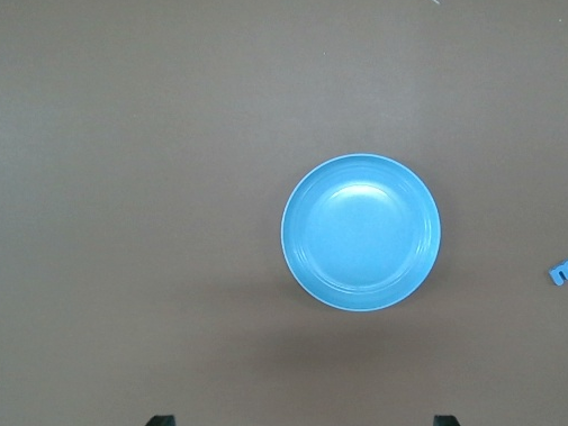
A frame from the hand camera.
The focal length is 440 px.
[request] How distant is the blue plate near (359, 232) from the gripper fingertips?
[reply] ~16.1 in.
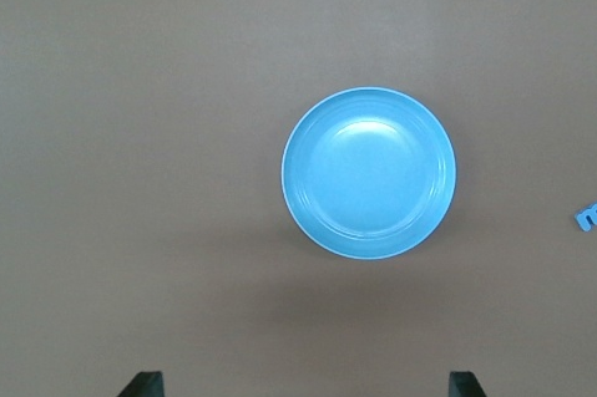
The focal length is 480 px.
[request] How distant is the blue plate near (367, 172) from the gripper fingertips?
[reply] ~16.3 in.
